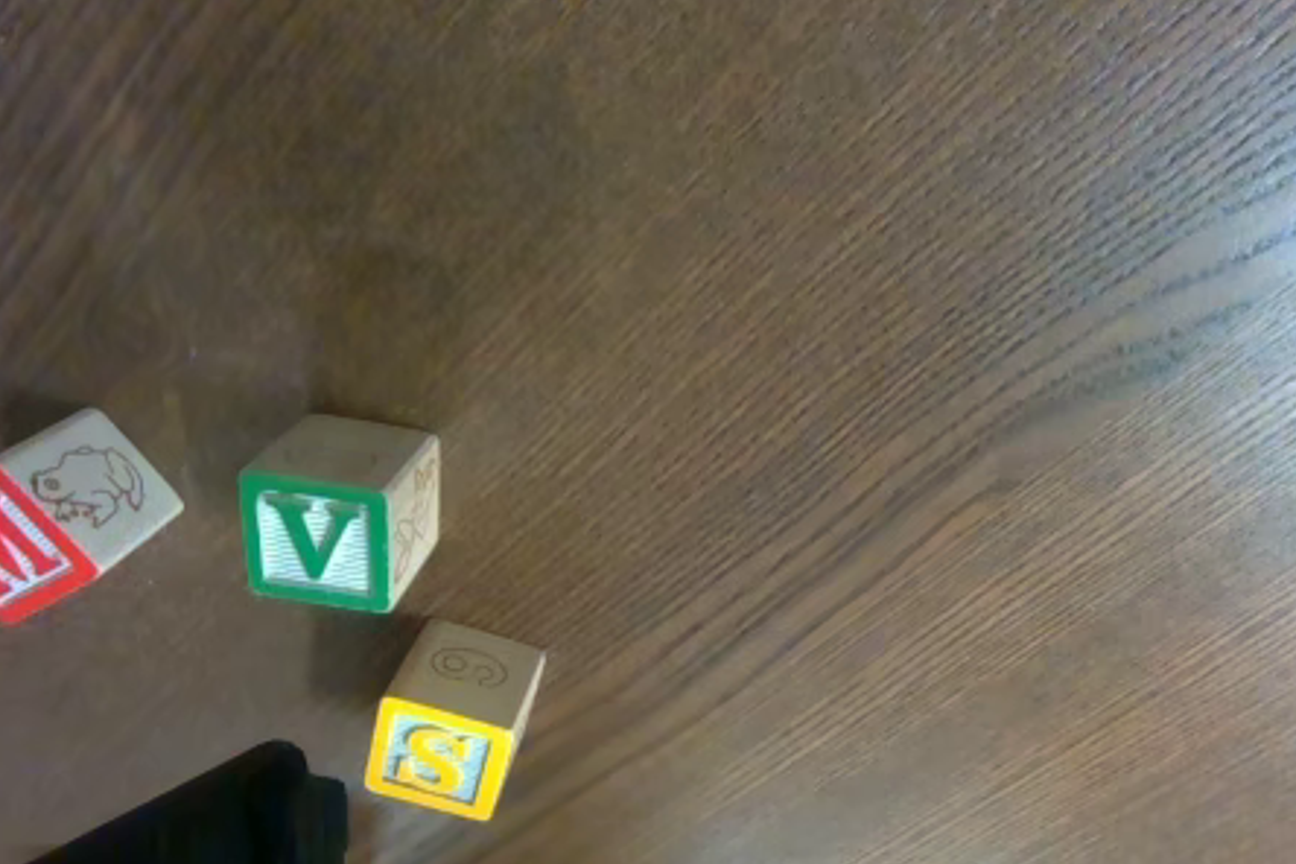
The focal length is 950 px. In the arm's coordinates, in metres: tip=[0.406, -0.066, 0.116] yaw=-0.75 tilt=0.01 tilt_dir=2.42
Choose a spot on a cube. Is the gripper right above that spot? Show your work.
Cube: at (456, 704)
Going straight down, the gripper lands at: (794, 381)
Error right in the picture ≈ -0.075 m
Error up in the picture ≈ -0.069 m
Picture right, in the arm's axes = (cos(yaw), sin(yaw)) = (cos(-0.75), sin(-0.75)) = (0.732, -0.682)
Picture up, in the arm's axes = (-sin(yaw), cos(yaw)) = (0.682, 0.732)
Move = error right × picture right + error up × picture up = -0.075 × (0.732, -0.682) + (-0.069) × (0.682, 0.732) = (-0.102, 0.001) m
Target = tip + move = (0.406, -0.066) + (-0.102, 0.001) = (0.304, -0.065) m
Distance to move = √((-0.102)² + 0.001²) = 0.102 m
Lined up (within 0.02 m)? 0.102 ≥ 0.02, so no
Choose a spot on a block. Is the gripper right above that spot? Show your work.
Block: at (54, 512)
Going straight down, the gripper lands at: (794, 381)
Error right in the picture ≈ -0.151 m
Error up in the picture ≈ -0.020 m
Picture right, in the arm's axes = (cos(yaw), sin(yaw)) = (cos(-0.75), sin(-0.75)) = (0.732, -0.682)
Picture up, in the arm's axes = (-sin(yaw), cos(yaw)) = (0.682, 0.732)
Move = error right × picture right + error up × picture up = -0.151 × (0.732, -0.682) + (-0.020) × (0.682, 0.732) = (-0.124, 0.088) m
Target = tip + move = (0.406, -0.066) + (-0.124, 0.088) = (0.282, 0.022) m
Distance to move = √((-0.124)² + 0.088²) = 0.152 m
Lined up (within 0.02 m)? 0.152 ≥ 0.02, so no
